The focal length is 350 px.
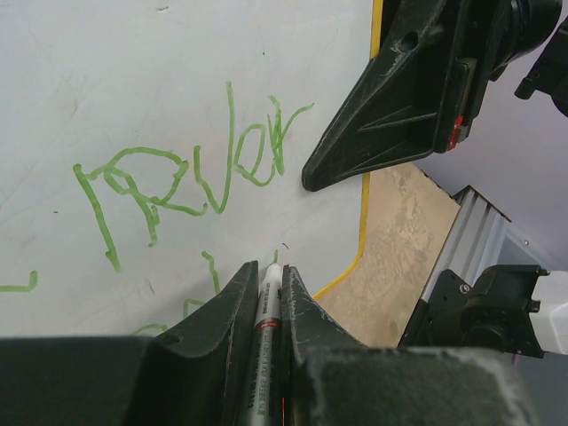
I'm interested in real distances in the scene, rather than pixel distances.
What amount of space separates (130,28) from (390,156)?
14.0cm

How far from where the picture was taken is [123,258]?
13.0 cm

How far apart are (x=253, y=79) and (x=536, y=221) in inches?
25.02

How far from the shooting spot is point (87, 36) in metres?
0.095

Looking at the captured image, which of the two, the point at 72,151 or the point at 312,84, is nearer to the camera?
the point at 72,151

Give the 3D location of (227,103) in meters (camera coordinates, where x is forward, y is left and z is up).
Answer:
(0.131, 0.023, 0.042)

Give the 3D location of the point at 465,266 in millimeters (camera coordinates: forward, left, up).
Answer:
(536, -274, -80)

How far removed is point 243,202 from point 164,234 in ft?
0.123

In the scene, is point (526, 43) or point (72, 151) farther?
point (526, 43)

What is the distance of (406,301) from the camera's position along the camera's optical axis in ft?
1.527

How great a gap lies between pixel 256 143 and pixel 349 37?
2.56 inches

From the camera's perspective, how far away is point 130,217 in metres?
0.125

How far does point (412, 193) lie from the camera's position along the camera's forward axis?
57.2 cm

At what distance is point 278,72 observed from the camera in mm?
139

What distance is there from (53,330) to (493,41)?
0.230m

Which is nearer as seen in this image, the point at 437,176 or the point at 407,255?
the point at 407,255

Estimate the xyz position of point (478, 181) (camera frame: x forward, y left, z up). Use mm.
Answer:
(604, -332, 60)

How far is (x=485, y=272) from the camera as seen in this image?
15.00 inches

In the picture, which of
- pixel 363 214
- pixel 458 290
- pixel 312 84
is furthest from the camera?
pixel 458 290

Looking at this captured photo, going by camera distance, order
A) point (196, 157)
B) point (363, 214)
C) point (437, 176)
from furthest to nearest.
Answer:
point (437, 176) → point (363, 214) → point (196, 157)

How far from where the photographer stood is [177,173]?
13.0 cm

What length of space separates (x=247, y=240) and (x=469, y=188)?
0.582 metres

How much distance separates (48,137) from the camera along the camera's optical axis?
0.322 ft
